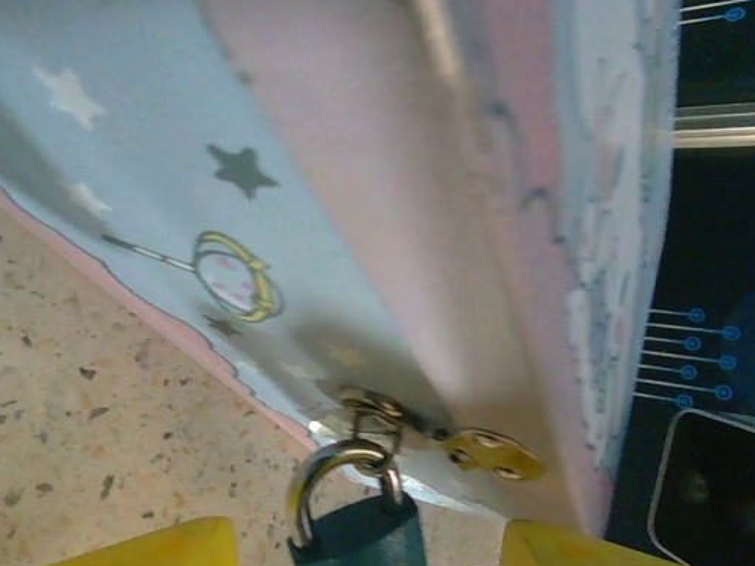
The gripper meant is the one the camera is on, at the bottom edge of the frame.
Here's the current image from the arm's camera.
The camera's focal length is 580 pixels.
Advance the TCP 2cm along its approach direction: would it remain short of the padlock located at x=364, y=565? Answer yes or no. No
